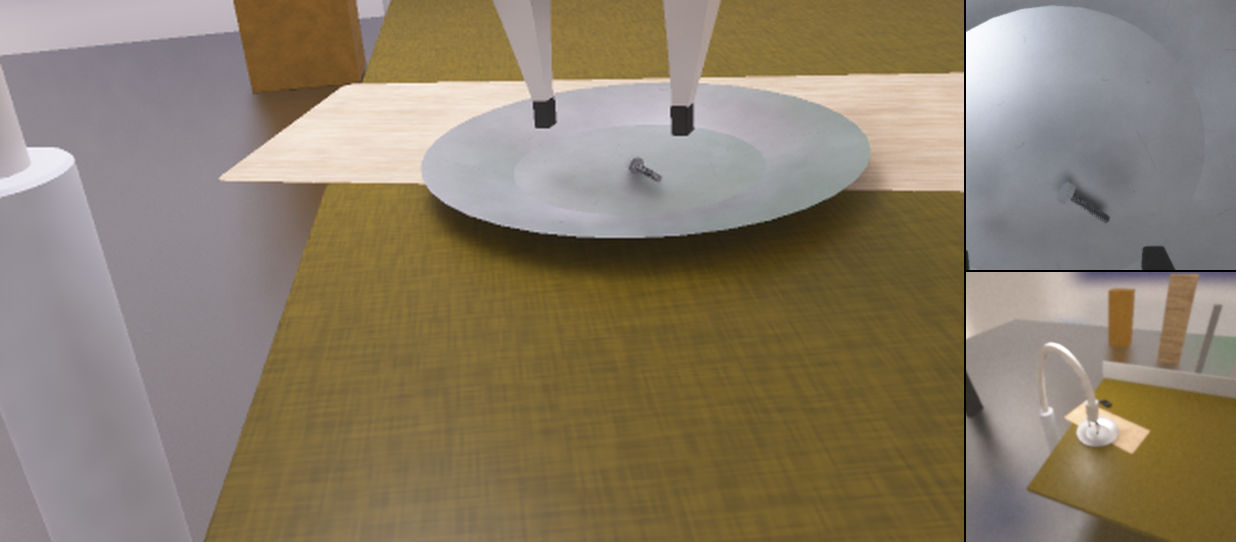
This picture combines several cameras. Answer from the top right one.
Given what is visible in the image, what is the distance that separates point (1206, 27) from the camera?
0.144 metres

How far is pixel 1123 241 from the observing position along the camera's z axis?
0.593 ft

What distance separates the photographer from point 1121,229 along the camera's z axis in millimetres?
178

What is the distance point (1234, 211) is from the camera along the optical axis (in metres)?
0.177
